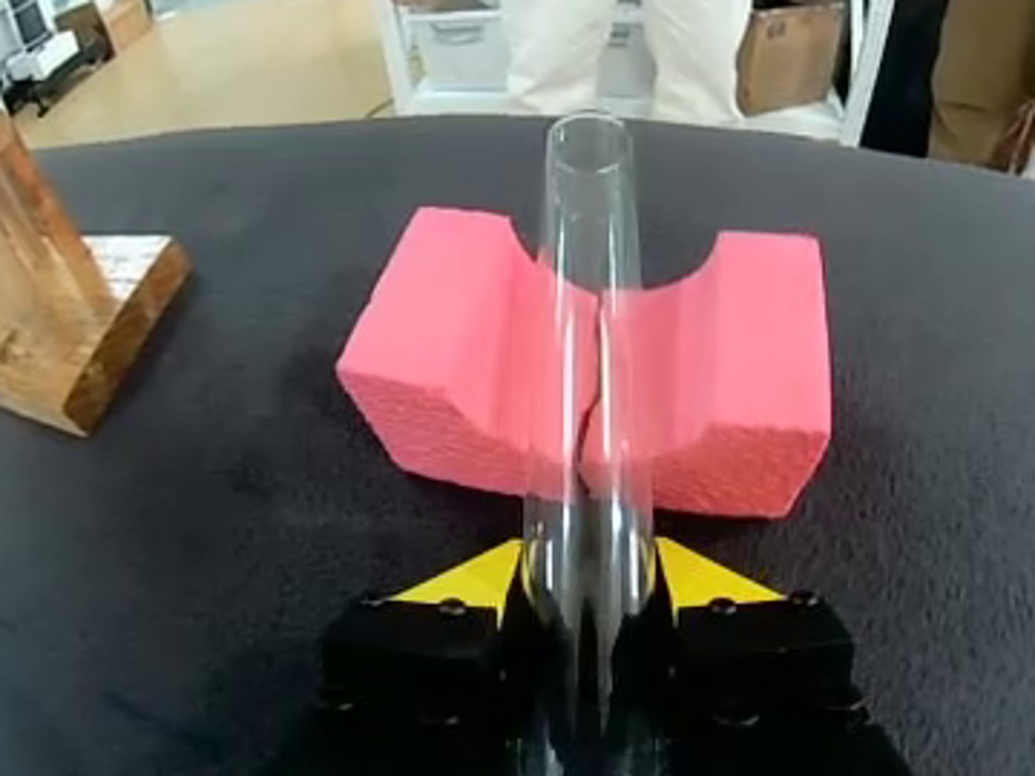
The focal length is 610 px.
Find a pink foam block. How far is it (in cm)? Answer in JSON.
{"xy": [731, 340], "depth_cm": 9.6}
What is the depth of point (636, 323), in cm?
10.9
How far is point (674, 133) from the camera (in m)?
0.211
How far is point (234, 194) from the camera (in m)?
0.191
